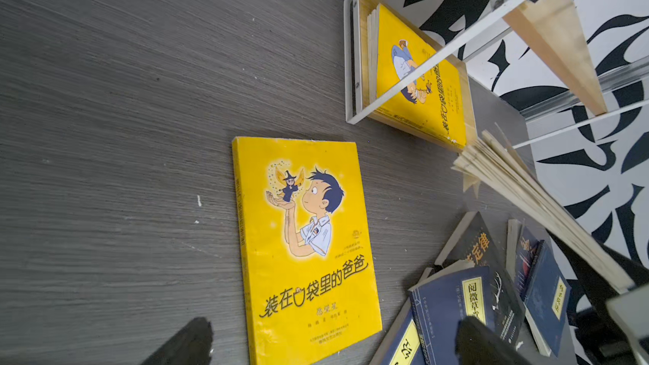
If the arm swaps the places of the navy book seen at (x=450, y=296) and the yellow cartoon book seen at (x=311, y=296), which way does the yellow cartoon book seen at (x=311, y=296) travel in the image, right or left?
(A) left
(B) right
B
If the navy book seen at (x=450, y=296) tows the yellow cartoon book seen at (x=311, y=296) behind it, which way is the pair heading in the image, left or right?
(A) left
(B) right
B
